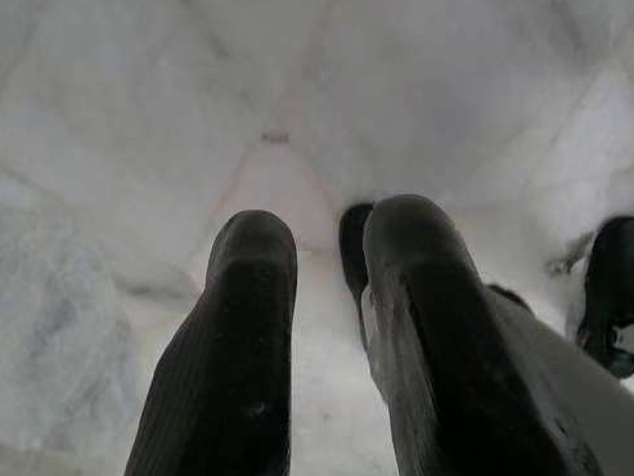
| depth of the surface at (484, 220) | 64.0cm |
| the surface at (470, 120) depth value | 62.5cm |
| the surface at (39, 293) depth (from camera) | 66.4cm |
